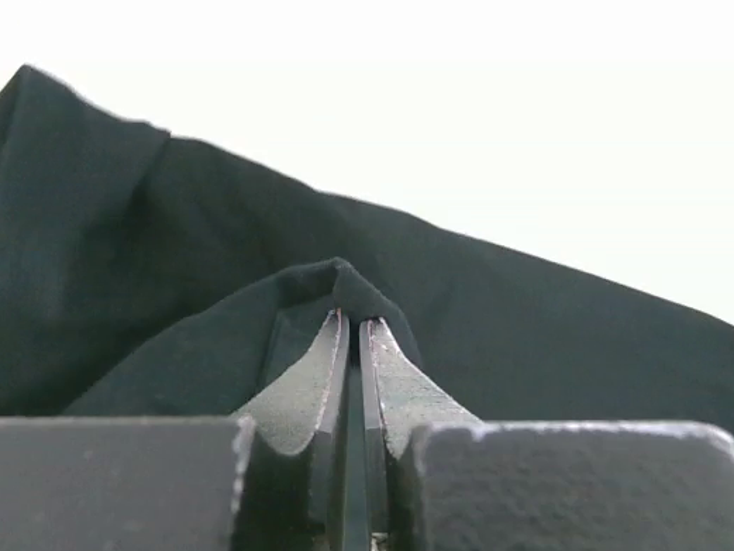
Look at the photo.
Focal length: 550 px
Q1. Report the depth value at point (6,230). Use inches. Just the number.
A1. 8.9

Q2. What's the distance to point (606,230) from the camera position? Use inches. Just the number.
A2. 13.1

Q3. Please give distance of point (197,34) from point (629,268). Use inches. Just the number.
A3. 11.0

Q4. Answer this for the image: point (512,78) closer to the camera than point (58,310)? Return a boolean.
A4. False

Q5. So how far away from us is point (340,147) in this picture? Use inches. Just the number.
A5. 11.5

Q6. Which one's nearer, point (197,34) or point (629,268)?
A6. point (197,34)

